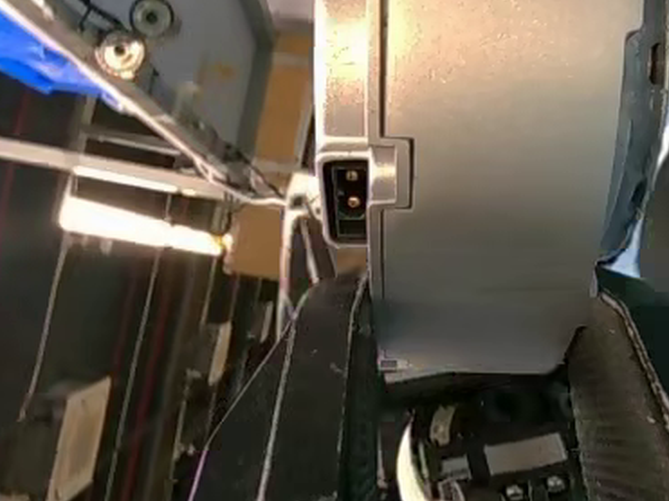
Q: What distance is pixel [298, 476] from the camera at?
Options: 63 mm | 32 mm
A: 63 mm
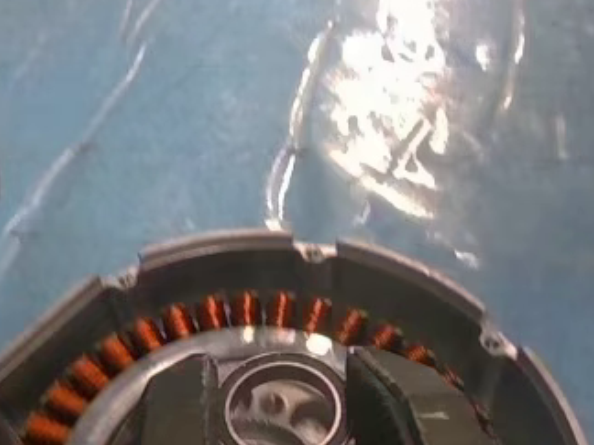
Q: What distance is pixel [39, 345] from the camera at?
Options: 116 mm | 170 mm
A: 116 mm
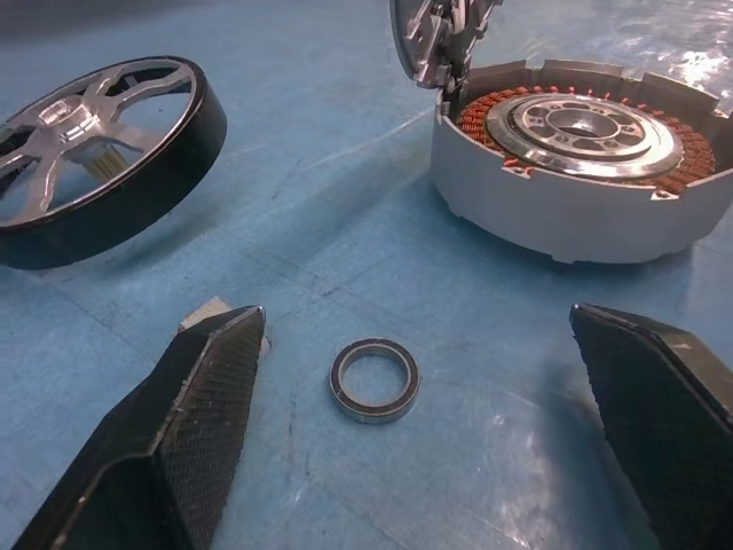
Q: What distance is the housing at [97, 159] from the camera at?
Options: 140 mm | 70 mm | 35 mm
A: 140 mm
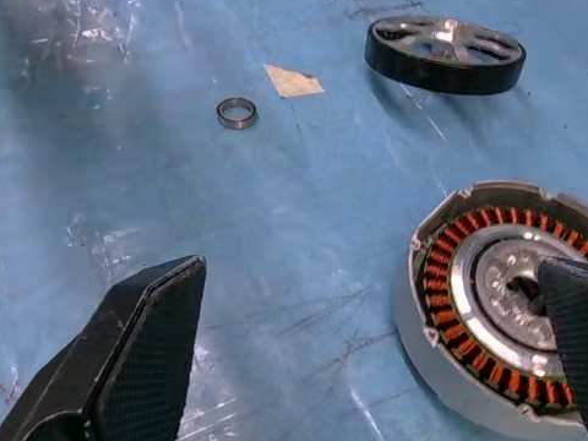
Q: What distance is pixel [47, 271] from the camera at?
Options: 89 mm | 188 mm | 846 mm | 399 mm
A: 188 mm
